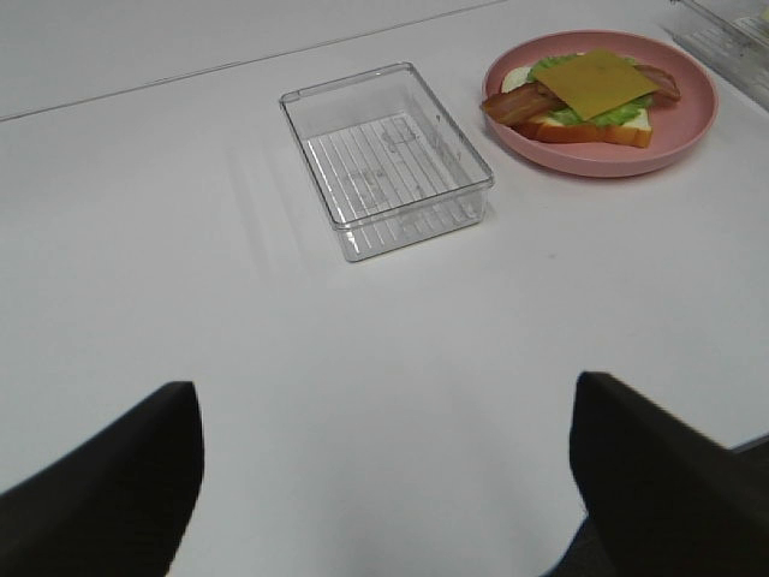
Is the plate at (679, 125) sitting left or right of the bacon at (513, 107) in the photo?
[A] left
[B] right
B

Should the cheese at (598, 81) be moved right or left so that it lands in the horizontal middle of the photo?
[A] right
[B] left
B

